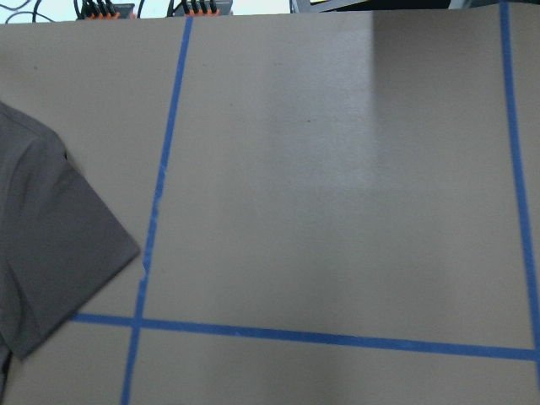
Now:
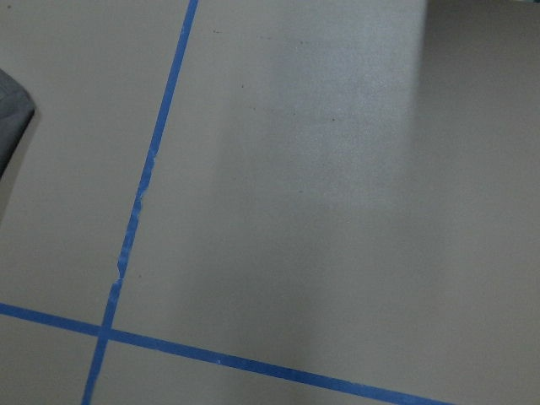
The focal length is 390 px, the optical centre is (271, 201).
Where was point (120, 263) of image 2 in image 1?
[144, 262]
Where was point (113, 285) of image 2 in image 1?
[140, 281]
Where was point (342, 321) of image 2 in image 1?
[339, 283]
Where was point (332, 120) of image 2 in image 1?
[308, 121]
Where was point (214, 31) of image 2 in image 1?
[203, 66]
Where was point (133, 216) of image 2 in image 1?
[152, 221]
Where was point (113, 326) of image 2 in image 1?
[144, 316]
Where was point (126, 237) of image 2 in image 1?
[147, 240]
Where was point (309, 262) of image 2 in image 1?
[304, 239]
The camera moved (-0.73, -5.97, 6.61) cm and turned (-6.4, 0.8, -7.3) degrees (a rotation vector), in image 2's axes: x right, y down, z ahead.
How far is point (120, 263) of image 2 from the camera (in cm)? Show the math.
Same point in image 1: (144, 262)
Lens distortion: small
With the camera's turn undone = (144, 262) rotated by (6.4, -0.8, 7.3) degrees = (135, 201)
Shift in y = 201 - 263 = -62 px
Pixels from centre = 201 - 201 = 0 px
Depth = (focal length * move down - pixels from centre * move ahead) / shift = (390 * (-5.97) - 0 * 6.61) / (-62) = (-2328.3 - 0) / (-62) = -2328.3 / (-62) = 37.6 cm
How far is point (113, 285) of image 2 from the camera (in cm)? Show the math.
Same point in image 1: (140, 281)
Lens distortion: small
With the camera's turn undone = (140, 281) rotated by (6.4, -0.8, 7.3) degrees = (130, 219)
Shift in y = 219 - 285 = -66 px
Pixels from centre = 219 - 201 = 18 px
Depth = (focal length * move down - pixels from centre * move ahead) / shift = (390 * (-5.97) - 18 * 6.61) / (-66) = (-2328.3 - 118.98) / (-66) = -2447.28 / (-66) = 37.1 cm
